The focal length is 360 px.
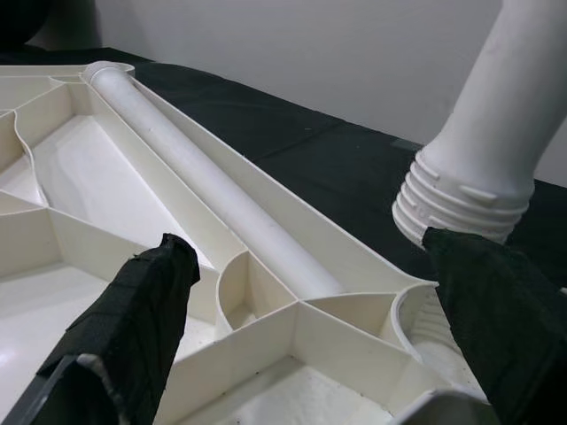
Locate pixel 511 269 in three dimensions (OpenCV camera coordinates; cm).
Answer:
(4.5, 1.2, 7.3)

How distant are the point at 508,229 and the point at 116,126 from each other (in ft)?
0.987

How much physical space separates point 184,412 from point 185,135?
21.9 centimetres

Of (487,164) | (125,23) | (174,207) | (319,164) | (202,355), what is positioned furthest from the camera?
(125,23)

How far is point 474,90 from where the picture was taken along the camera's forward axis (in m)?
0.176

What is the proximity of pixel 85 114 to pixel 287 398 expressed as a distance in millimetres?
343

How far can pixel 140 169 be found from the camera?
0.277m

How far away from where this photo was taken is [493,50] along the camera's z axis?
0.551 ft

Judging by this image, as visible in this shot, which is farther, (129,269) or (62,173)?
(62,173)

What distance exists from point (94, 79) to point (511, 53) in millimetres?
372

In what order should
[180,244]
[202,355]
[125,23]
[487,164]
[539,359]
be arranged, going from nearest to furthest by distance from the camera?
[539,359]
[180,244]
[202,355]
[487,164]
[125,23]

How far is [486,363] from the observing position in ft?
0.247

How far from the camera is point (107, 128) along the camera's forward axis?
0.329m

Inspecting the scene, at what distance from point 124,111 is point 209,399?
0.275 metres

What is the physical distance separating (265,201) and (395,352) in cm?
13.4

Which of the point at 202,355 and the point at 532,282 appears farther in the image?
the point at 202,355

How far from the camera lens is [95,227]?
17.9cm

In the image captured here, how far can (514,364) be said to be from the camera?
67 mm

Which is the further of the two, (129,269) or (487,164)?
(487,164)

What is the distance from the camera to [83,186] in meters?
0.256

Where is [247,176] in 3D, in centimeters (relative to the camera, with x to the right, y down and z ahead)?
(-2.8, -2.4, 25.3)

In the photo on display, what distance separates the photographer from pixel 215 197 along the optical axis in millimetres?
237

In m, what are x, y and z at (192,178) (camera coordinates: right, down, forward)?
(-0.066, -0.023, 0.254)
